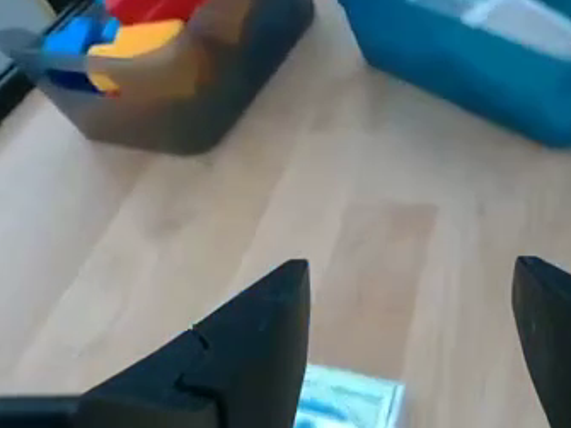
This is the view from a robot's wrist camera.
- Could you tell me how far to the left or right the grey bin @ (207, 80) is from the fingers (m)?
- 0.100 m to the left.
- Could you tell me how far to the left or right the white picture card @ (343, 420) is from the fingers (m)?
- 0.015 m to the left.
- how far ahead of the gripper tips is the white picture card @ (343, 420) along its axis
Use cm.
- 6.6 cm.
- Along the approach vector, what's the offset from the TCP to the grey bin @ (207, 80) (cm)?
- 23.3 cm.
